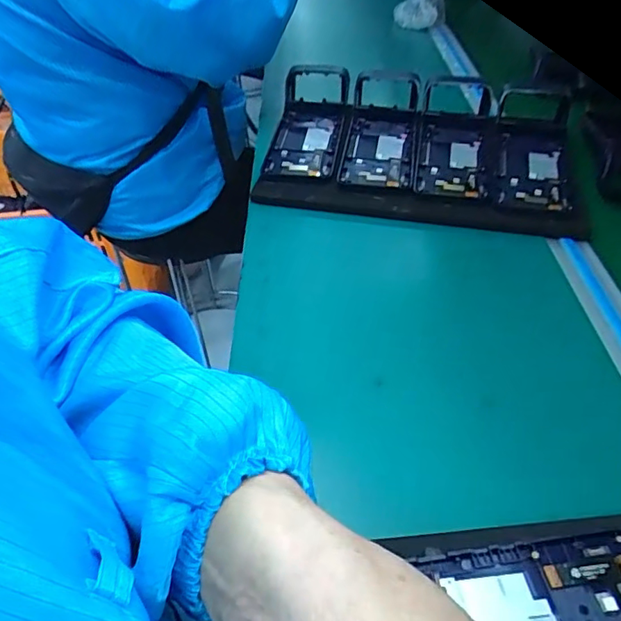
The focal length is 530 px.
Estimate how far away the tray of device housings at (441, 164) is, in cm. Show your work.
Opposite edges: (253, 185), (588, 223)
True span: about 39.5 cm
Span in the image = sqrt((588 - 253)^2 + (223 - 185)^2) = 337 px
Distance from the camera = focal length * true span / span in the image = 530 * 39.5 / 337 = 62.1 cm
